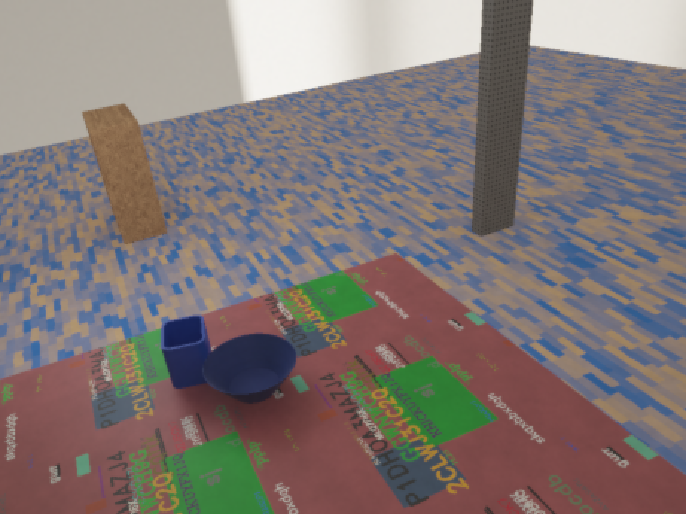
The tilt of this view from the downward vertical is 61 deg.
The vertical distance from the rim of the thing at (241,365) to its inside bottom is 2 in.
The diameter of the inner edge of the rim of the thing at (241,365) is 6 in.
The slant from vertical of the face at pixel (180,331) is 0 deg.
